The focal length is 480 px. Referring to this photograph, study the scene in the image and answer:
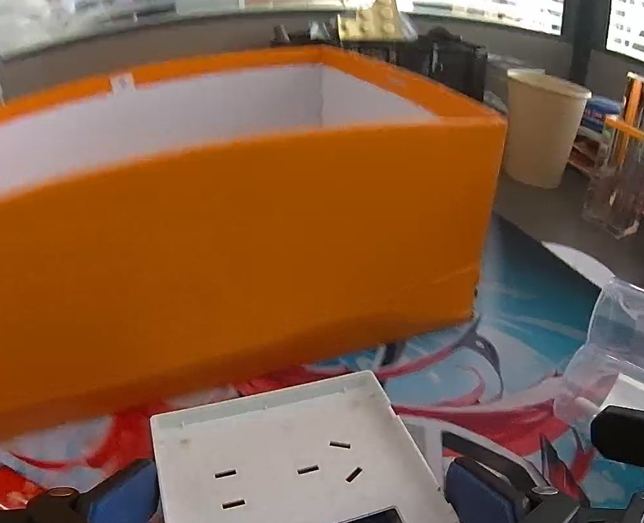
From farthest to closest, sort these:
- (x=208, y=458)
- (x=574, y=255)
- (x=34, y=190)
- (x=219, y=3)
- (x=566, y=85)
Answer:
(x=219, y=3)
(x=566, y=85)
(x=574, y=255)
(x=208, y=458)
(x=34, y=190)

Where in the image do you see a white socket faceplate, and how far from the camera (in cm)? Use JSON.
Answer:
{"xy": [304, 484], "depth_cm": 14.4}

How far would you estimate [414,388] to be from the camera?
0.642ft

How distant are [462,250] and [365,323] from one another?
0.05 m

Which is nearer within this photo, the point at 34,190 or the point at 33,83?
the point at 34,190

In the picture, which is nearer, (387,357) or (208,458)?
(208,458)

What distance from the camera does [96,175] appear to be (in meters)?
0.13

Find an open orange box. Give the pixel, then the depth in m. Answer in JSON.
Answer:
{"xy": [149, 262], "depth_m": 0.148}

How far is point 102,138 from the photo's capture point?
0.30 meters

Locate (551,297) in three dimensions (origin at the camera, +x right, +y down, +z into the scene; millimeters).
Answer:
(130, 16, 253)

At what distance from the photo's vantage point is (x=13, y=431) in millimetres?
159

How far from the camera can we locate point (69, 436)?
0.17 metres

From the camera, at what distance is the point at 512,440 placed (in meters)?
0.17

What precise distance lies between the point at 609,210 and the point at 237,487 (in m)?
0.34

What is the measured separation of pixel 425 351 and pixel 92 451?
150 millimetres

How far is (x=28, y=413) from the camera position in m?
0.16

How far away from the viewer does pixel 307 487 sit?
143 mm

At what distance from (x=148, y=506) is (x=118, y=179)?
0.308ft

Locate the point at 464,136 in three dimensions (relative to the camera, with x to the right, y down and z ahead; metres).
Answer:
(0.053, -0.048, 0.171)
